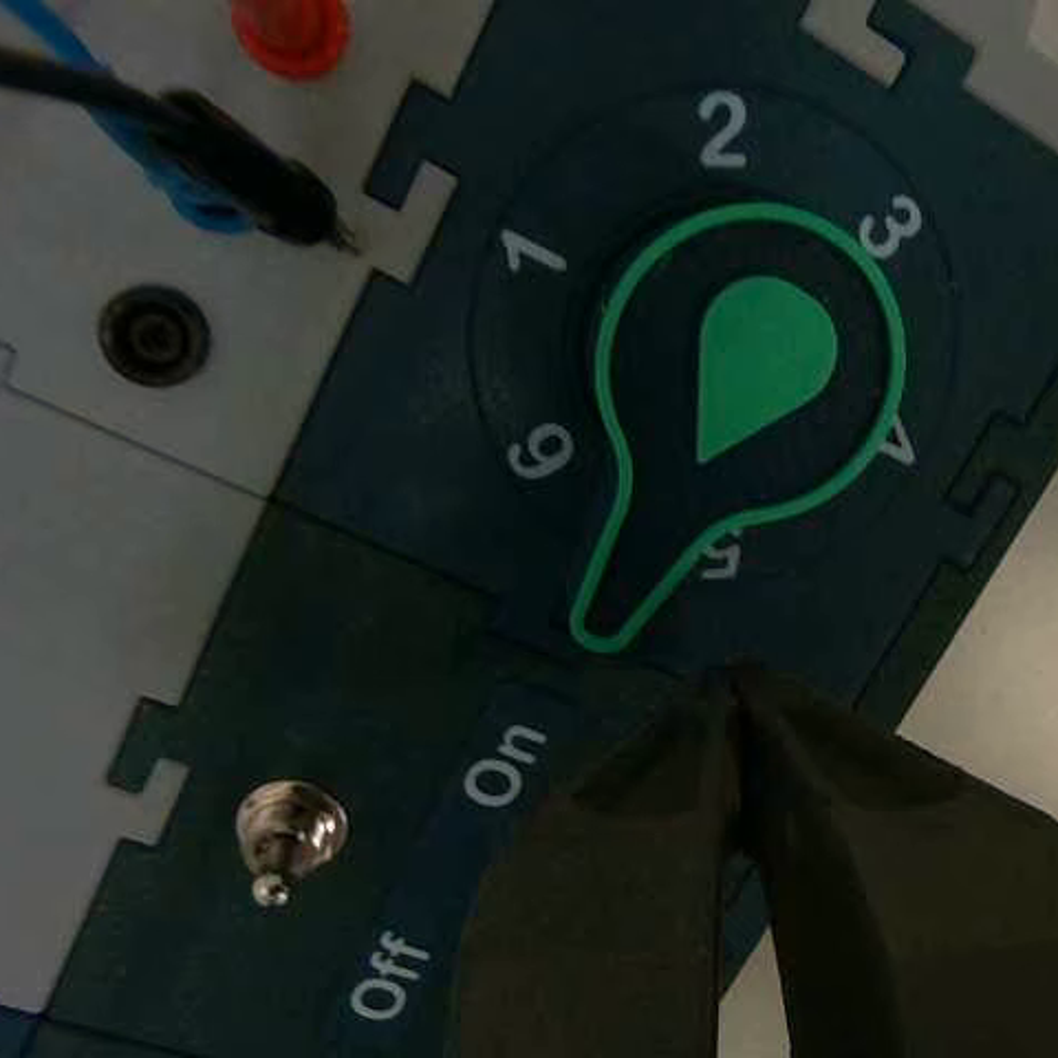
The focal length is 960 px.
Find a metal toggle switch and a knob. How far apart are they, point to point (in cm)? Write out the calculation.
Metal toggle switch: pixel (287, 834), depth ≈ 14.9 cm
Knob: pixel (752, 373), depth ≈ 12.2 cm
Gap in the image plane ≈ 9.7 cm
Depth gap = 14.9 - 12.2 = 2.7 cm
Distance = √(gap in the image plane² + depth gap²) = √(9.7² + 2.7²) = 10.1 cm
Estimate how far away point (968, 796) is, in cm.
8.8
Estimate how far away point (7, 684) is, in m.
0.140
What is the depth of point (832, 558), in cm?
15.3
